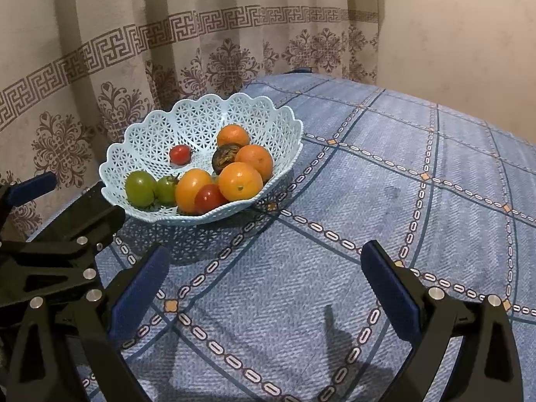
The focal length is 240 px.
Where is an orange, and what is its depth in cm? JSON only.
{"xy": [239, 181], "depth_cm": 18.0}
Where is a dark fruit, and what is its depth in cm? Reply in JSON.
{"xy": [224, 155], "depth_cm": 24.3}
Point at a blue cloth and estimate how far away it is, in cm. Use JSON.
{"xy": [278, 323], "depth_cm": 14.0}
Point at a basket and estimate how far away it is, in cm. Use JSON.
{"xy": [194, 123], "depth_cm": 31.2}
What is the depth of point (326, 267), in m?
0.171
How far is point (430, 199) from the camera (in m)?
0.207
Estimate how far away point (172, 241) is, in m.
0.199
